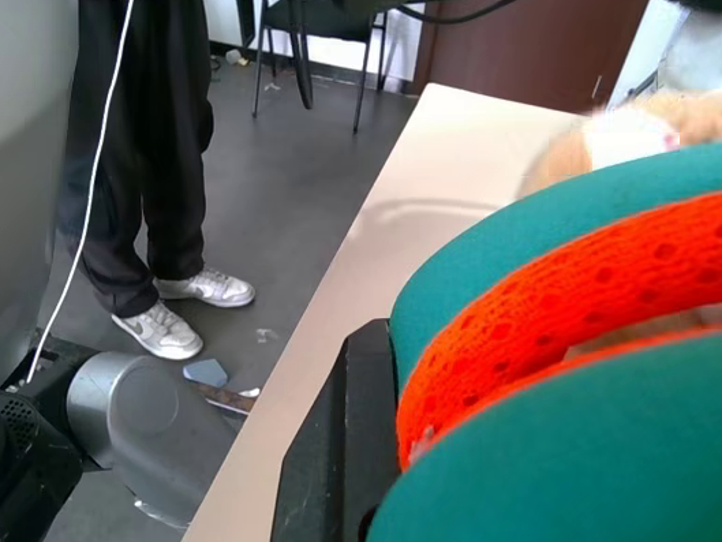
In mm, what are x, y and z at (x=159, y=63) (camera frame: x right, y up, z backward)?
(-333, 342, -894)

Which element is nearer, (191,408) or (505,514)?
(505,514)

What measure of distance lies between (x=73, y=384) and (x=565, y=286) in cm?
38.2

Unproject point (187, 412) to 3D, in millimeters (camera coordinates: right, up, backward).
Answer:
(-138, -113, -425)

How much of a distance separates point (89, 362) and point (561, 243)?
1.269ft

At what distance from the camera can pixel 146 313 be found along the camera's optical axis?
1.104 m

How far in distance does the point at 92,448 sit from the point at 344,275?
213mm

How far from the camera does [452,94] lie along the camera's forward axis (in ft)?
2.276

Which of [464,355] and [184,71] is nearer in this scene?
[464,355]

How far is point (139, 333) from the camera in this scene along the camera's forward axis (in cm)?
110.4

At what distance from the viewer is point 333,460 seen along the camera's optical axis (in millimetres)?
64

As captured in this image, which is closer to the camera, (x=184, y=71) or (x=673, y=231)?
(x=673, y=231)

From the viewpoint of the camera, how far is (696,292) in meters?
0.061

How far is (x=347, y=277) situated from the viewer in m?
0.396

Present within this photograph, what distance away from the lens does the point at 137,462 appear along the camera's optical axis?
38.9 cm

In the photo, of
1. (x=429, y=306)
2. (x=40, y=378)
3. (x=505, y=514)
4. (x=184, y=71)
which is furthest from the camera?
(x=184, y=71)

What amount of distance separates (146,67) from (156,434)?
2.316ft

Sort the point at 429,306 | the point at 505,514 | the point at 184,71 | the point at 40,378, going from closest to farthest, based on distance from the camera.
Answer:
the point at 505,514, the point at 429,306, the point at 40,378, the point at 184,71

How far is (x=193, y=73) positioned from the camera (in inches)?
36.97

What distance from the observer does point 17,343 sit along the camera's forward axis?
0.250 m

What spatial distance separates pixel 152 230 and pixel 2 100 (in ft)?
3.240

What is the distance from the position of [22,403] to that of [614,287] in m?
0.343

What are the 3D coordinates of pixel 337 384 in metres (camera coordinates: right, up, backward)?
(-0.003, -0.015, -0.072)
